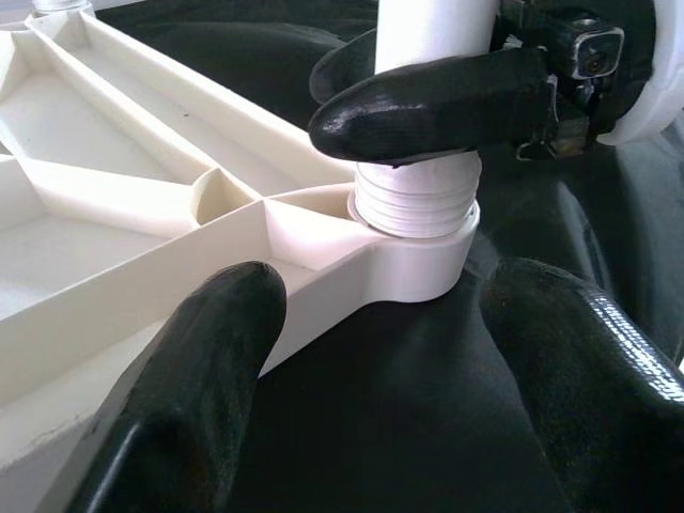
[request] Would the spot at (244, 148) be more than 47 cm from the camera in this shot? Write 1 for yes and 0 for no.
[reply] 0
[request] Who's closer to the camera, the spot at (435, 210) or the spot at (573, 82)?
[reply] The spot at (573, 82)
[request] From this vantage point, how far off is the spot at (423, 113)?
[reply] 9.5 cm
